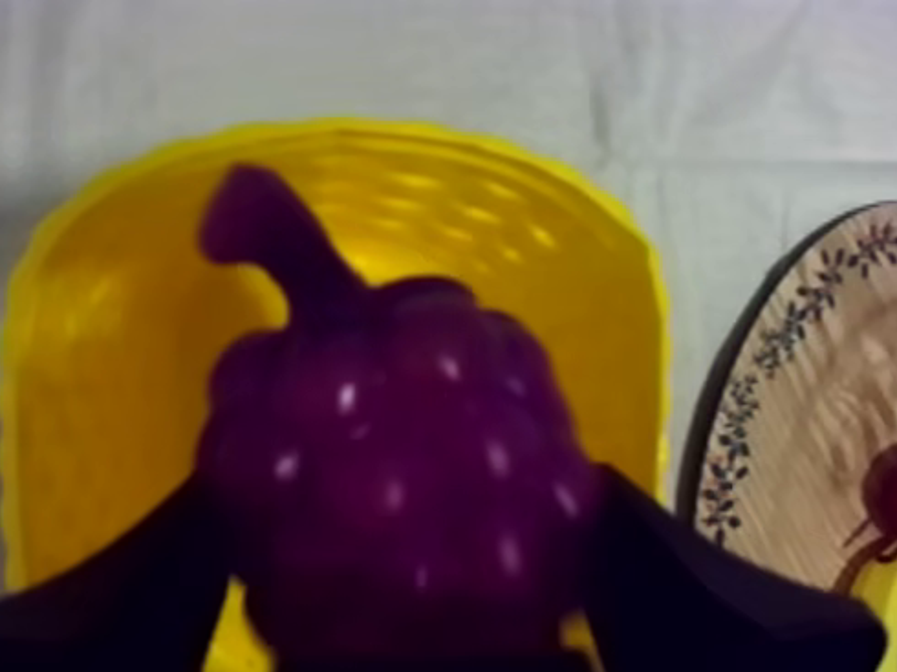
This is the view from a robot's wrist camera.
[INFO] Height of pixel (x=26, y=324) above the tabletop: 4 inches
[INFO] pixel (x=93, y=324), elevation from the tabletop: 3 inches
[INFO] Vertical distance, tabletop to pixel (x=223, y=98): 0 inches
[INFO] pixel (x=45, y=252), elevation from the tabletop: 4 inches
